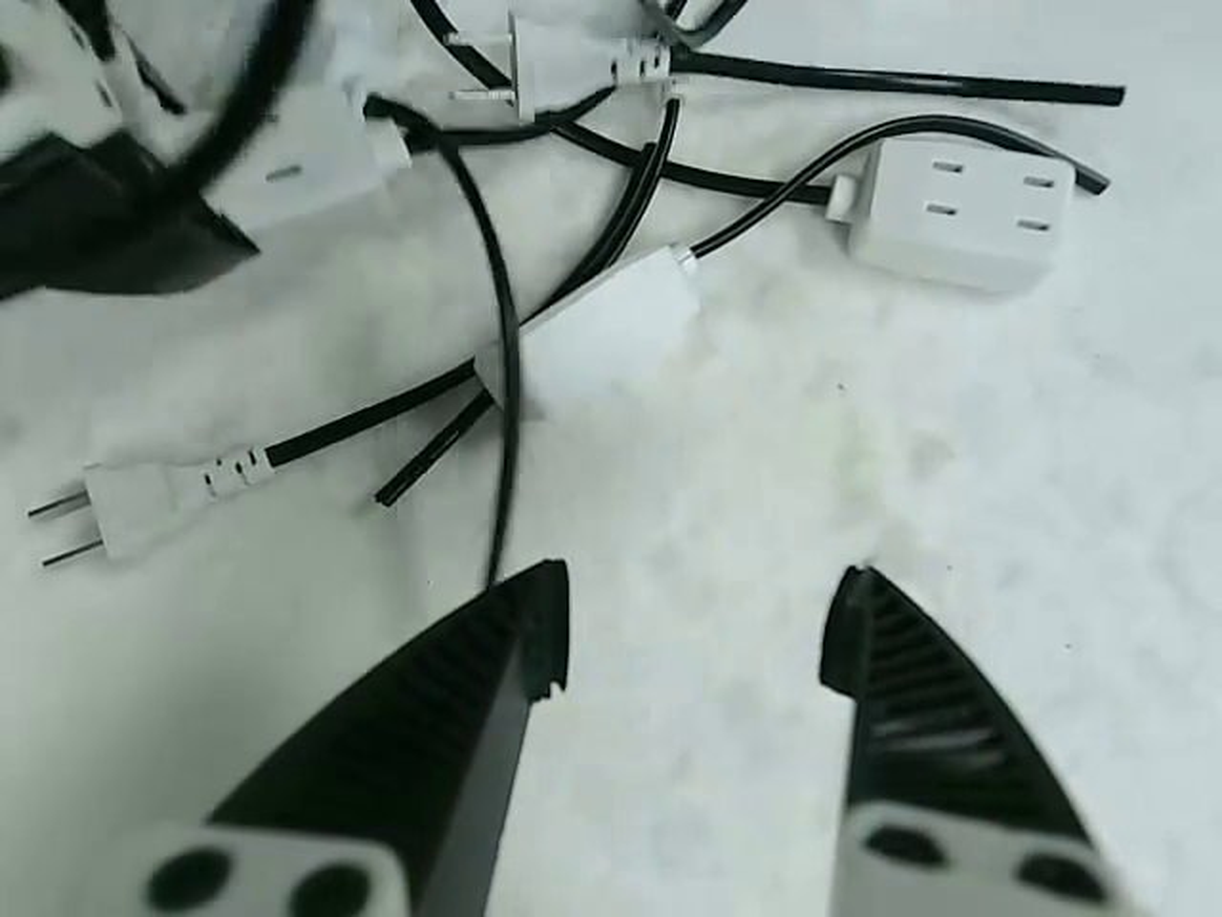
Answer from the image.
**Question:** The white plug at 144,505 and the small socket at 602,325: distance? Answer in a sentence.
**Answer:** The actual distance between the white plug at 144,505 and the small socket at 602,325 is close to 11.5 cm.

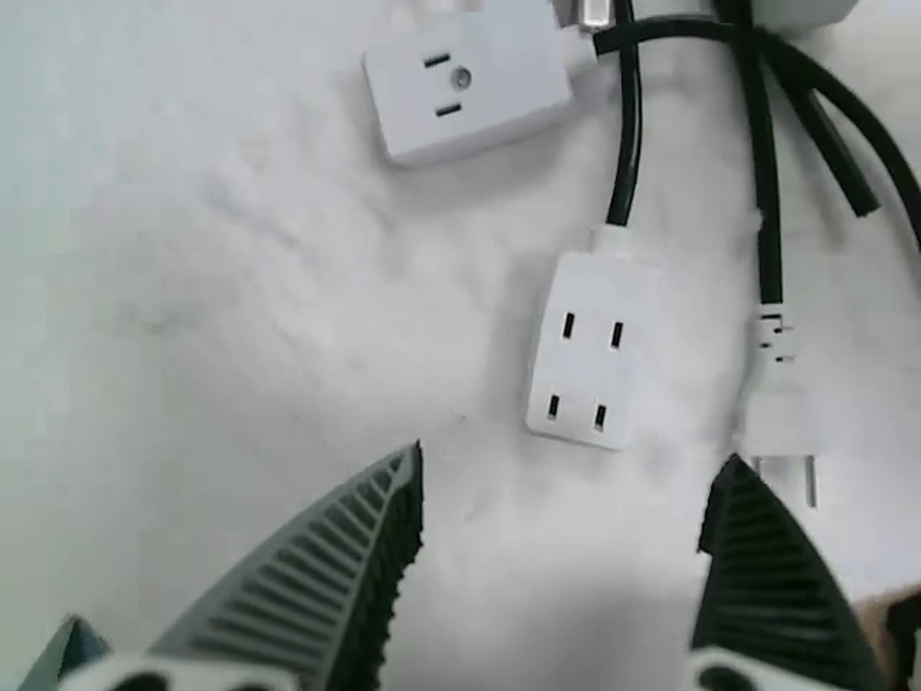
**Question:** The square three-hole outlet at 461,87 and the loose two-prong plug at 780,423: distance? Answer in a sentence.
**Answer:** The actual distance between the square three-hole outlet at 461,87 and the loose two-prong plug at 780,423 is close to 12.0 cm.

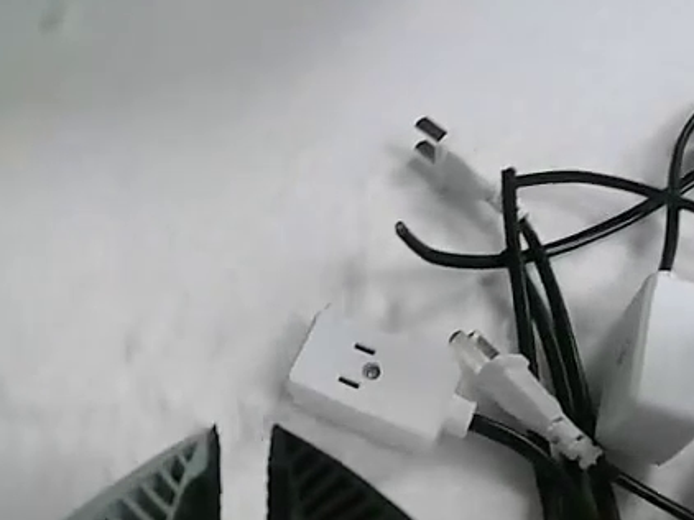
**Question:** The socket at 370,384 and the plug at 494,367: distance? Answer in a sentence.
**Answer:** The actual distance between the socket at 370,384 and the plug at 494,367 is close to 3.7 cm.

